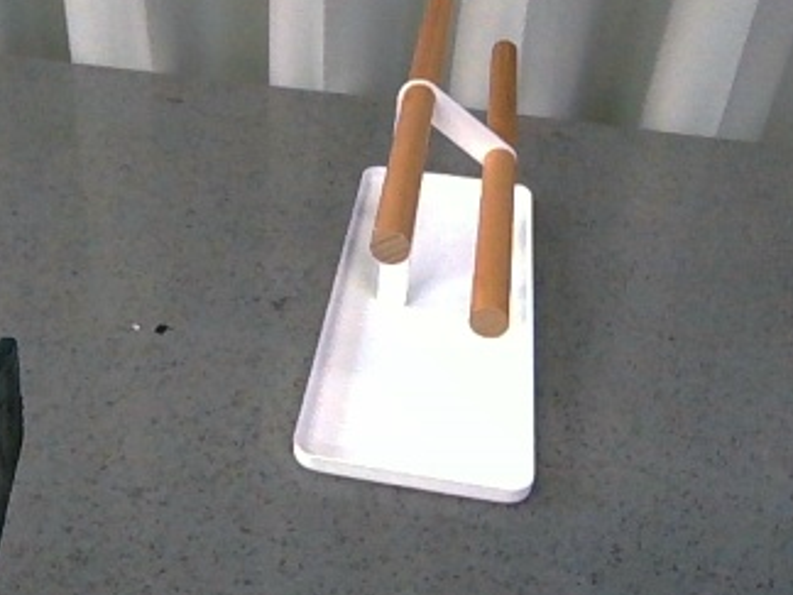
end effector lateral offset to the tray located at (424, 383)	Right 0.04 m
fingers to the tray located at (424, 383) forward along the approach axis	0.28 m
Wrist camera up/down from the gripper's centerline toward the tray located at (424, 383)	Down
